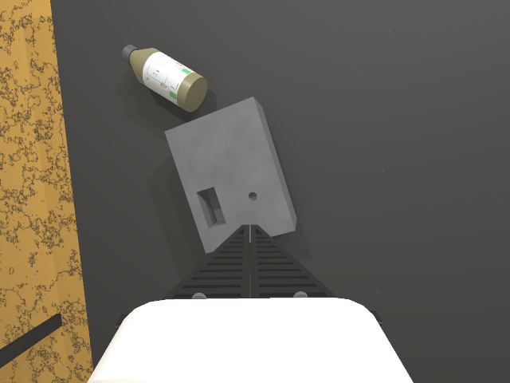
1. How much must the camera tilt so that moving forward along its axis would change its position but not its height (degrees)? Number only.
76
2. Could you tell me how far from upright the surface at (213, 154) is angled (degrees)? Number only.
90
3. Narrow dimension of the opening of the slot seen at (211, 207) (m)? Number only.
0.03
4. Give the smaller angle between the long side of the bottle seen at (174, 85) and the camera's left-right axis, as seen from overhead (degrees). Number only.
31
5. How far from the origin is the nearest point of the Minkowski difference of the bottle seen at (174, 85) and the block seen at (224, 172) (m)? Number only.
0.03
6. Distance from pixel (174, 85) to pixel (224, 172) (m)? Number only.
0.15
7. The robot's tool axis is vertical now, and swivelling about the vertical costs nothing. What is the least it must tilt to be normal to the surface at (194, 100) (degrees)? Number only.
90
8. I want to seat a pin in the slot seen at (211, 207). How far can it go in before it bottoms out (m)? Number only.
0.04
